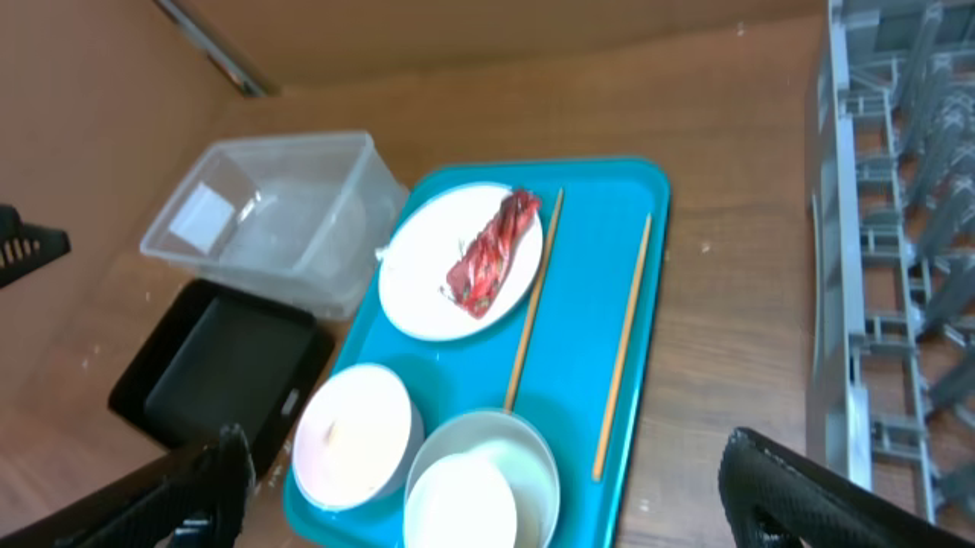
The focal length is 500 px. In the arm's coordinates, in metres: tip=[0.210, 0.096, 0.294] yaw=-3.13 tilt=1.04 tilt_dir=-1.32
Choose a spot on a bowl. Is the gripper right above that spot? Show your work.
Bowl: at (360, 426)
Where the gripper would land: below the picture
Offset right in the picture ~ -0.245 m
Offset up in the picture ~ 0.104 m
Picture right, in the arm's axes = (cos(yaw), sin(yaw)) = (cos(-3.13), sin(-3.13)) = (-1.000, -0.012)
Picture up, in the arm's axes = (-sin(yaw), cos(yaw)) = (0.012, -1.000)
Move = offset right * picture right + offset up * picture up = -0.245 * (-1.000, -0.012) + 0.104 * (0.012, -1.000) = (0.246, -0.101) m
Target = tip + move = (0.210, 0.096) + (0.246, -0.101) = (0.456, -0.005) m
Distance to move = sqrt(0.246**2 + (-0.101)**2) = 0.266 m
Lined up (within 0.02 m)? 0.266 >= 0.02, so no
